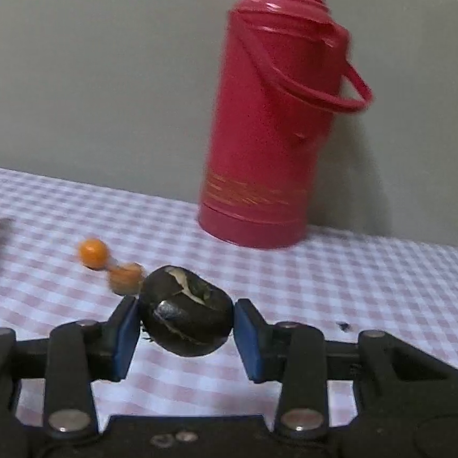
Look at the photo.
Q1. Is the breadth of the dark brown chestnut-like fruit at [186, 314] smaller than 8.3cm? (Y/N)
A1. Y.

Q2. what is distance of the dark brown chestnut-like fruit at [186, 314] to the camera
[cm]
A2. 13.4cm.

